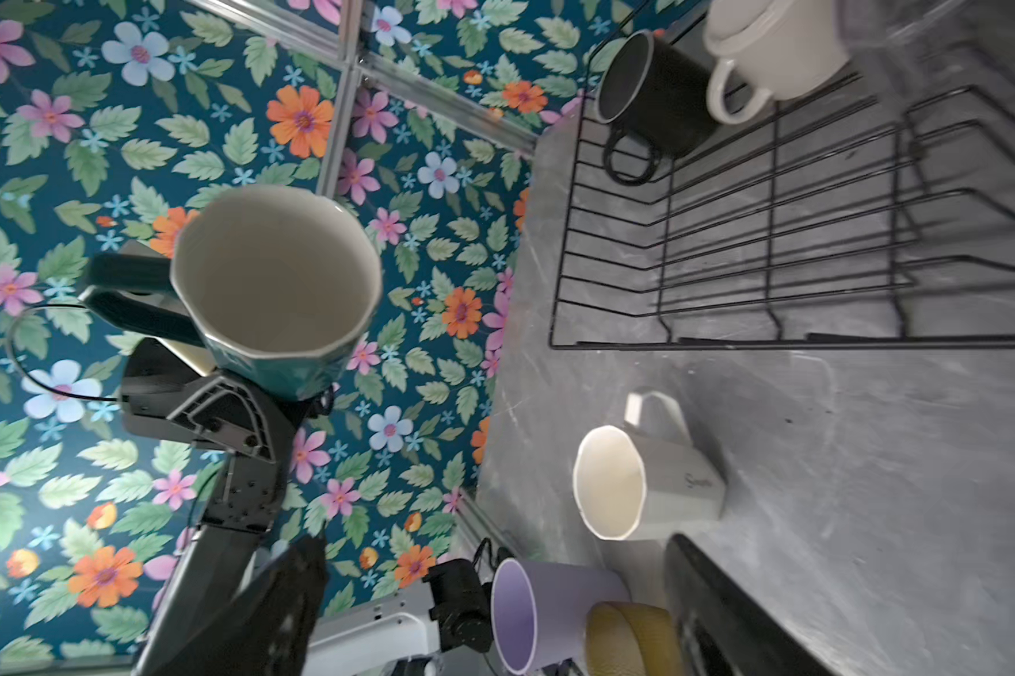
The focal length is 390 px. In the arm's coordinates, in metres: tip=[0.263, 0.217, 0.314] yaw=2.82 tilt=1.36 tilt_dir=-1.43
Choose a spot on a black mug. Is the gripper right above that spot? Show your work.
Black mug: at (652, 101)
Spot straight below the gripper: (989, 577)
Gap right in the image ≈ -0.002 m
Gap up in the image ≈ 0.360 m
Image right, in the arm's axes = (cos(yaw), sin(yaw)) = (cos(2.82), sin(2.82)) = (-0.949, 0.316)
Image up, in the arm's axes = (-sin(yaw), cos(yaw)) = (-0.316, -0.949)
Move = gap right * image right + gap up * image up = -0.002 * (-0.949, 0.316) + 0.360 * (-0.316, -0.949) = (-0.112, -0.342) m
Target = tip + move = (0.263, 0.217) + (-0.112, -0.342) = (0.151, -0.125) m
Distance to move = sqrt((-0.112)^2 + (-0.342)^2) = 0.360 m
Lined up (within 0.02 m)? 0.360 >= 0.02, so no
